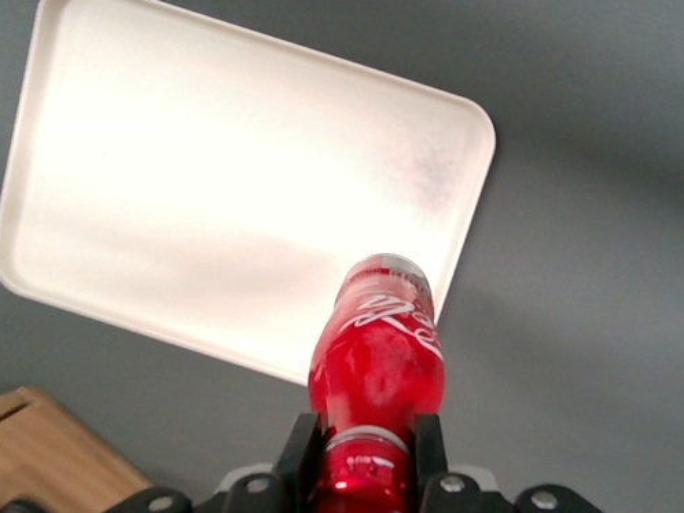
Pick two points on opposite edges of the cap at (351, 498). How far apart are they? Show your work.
True size ≈ 2.1 cm
Opposite edges: (312, 498), (408, 498)
Size in the image = 408 - 312 = 96 px
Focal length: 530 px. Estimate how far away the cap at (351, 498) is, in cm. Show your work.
Distance from the camera = focal length × true size / size in the image = 530 × 2.1 / 96 = 11.6 cm
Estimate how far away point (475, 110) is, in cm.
42.7
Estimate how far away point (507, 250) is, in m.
0.45
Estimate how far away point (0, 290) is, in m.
0.46
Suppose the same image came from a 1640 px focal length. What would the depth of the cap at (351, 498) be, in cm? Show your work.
Distance from the camera = focal length × true size / size in the image = 1640 × 2.1 / 96 = 35.9 cm
